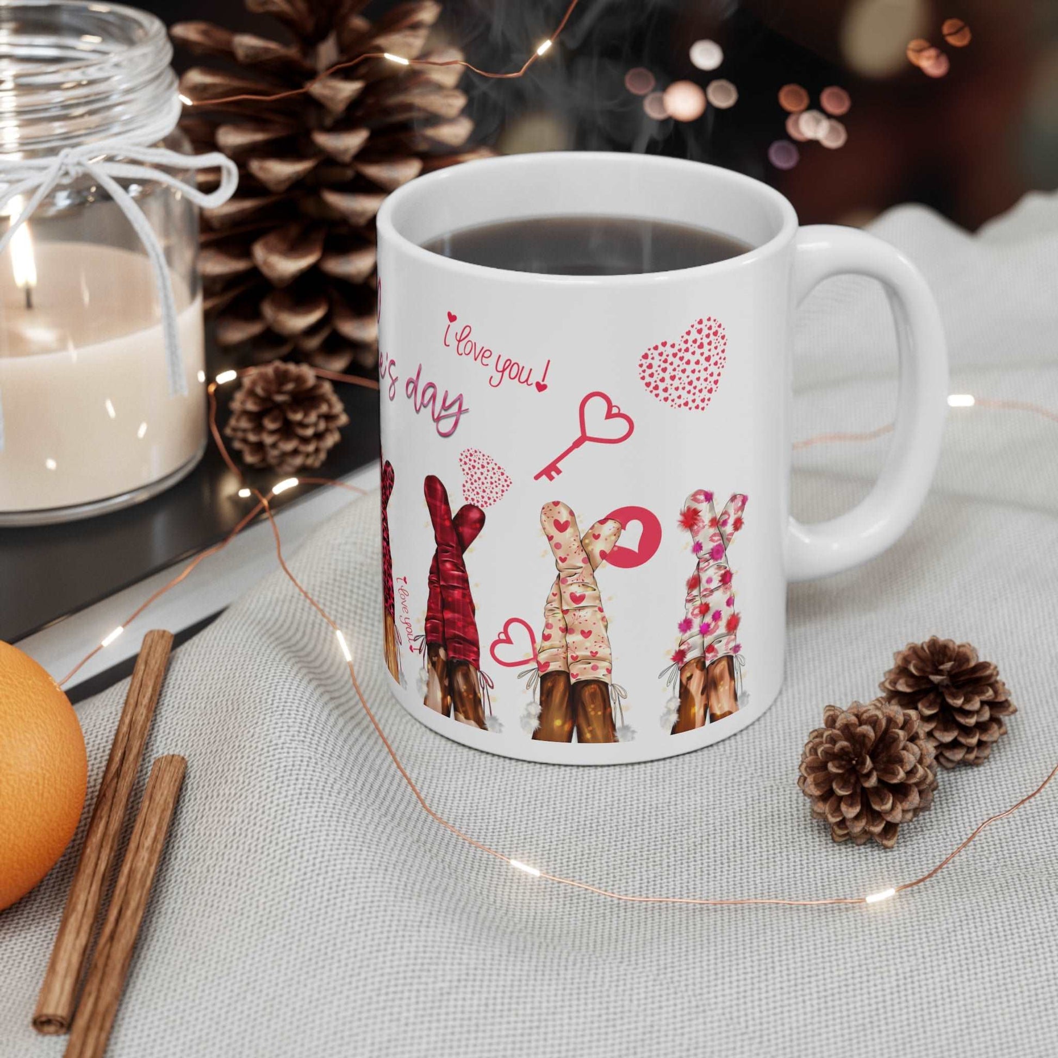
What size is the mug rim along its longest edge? The length of the mug rim is about 0.083 m.
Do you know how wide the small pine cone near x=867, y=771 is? The real width of the small pine cone near x=867, y=771 is roughly 0.026 m.
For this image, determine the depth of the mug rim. The image puts the mug rim at a depth of 0.420 m.
